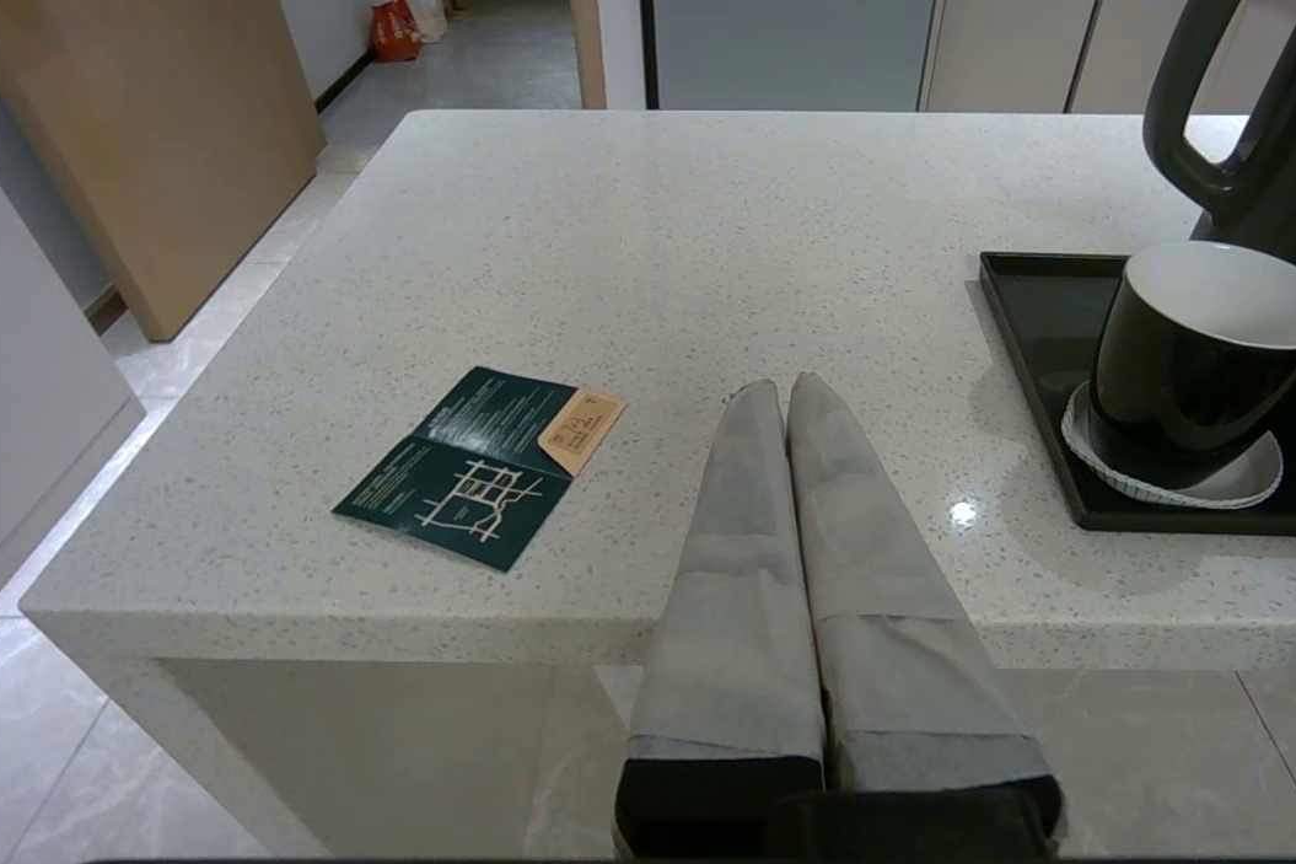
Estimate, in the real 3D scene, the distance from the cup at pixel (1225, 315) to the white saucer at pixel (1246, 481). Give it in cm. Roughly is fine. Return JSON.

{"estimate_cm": 8}

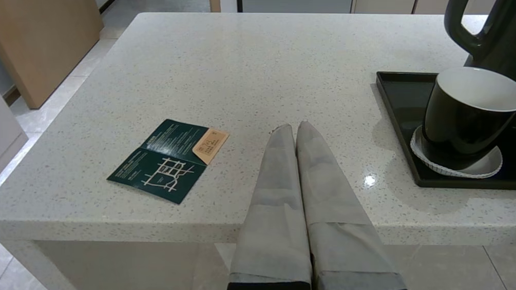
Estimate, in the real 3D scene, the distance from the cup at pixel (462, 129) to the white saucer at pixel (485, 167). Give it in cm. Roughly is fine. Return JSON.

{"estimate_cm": 7}

